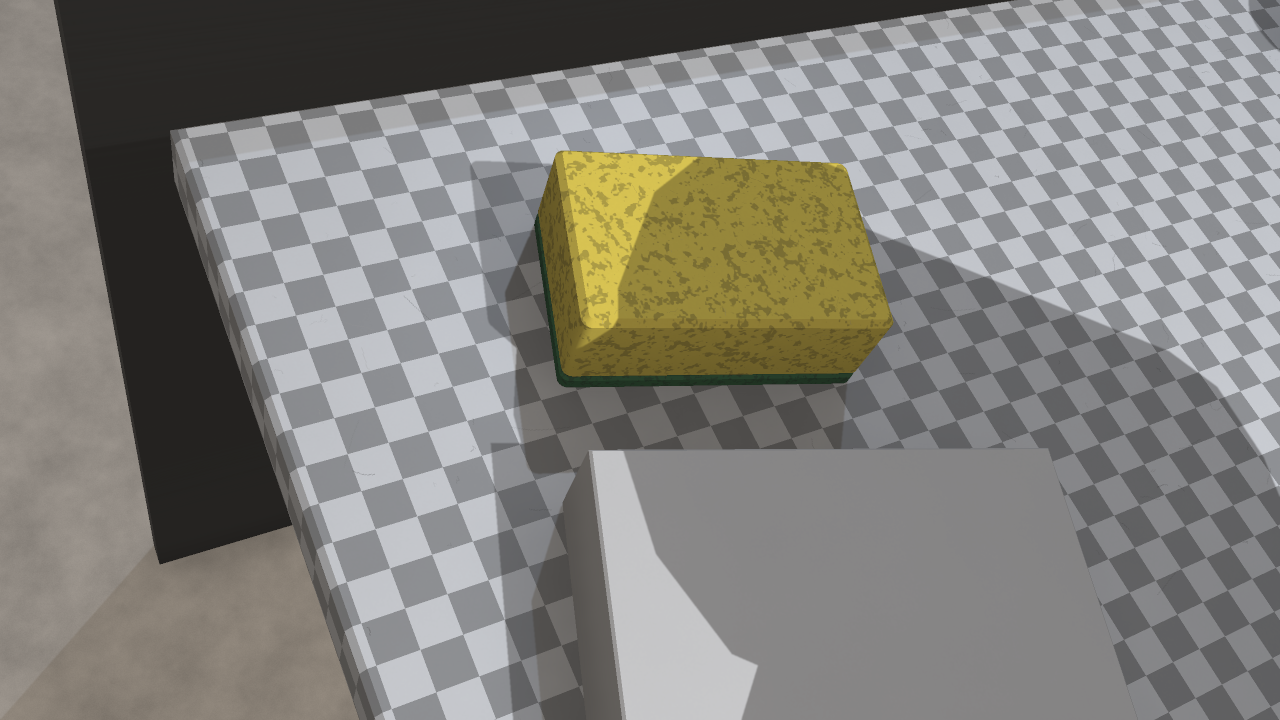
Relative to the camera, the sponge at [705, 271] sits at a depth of 0.37 m.
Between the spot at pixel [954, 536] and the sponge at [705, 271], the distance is 0.11 m.
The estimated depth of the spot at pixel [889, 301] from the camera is 0.43 m.
